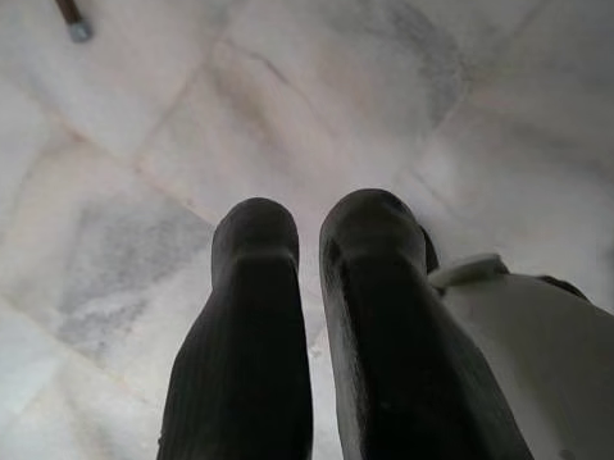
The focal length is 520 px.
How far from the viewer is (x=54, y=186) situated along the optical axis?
0.614m

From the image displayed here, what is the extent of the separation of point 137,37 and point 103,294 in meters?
0.312

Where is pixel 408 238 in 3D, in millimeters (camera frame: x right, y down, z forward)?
(16, 1, 83)

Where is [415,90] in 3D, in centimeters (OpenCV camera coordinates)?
(12.0, -15.5, 57.7)

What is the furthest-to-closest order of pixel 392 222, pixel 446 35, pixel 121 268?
pixel 121 268 → pixel 446 35 → pixel 392 222

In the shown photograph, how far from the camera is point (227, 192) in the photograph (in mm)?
603

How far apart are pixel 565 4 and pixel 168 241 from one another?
0.515 m

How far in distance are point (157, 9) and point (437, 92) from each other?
336mm

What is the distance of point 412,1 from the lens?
1.857ft

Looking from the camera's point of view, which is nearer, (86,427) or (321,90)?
(321,90)

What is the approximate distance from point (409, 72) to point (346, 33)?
0.082 meters

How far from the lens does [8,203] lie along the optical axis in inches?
24.42

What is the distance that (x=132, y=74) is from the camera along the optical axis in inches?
23.31

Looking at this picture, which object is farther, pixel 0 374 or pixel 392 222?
pixel 0 374

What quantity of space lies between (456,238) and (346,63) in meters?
0.232

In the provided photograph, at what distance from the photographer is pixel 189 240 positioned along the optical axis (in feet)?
2.009

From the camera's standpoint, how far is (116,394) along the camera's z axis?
641 mm

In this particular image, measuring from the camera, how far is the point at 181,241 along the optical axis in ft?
2.012

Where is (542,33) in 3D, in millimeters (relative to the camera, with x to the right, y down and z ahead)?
(254, -212, 564)

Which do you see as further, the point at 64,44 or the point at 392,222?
the point at 64,44

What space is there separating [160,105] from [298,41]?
176 millimetres

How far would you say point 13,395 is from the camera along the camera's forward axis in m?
0.650

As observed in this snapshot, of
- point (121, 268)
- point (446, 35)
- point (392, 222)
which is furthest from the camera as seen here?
point (121, 268)
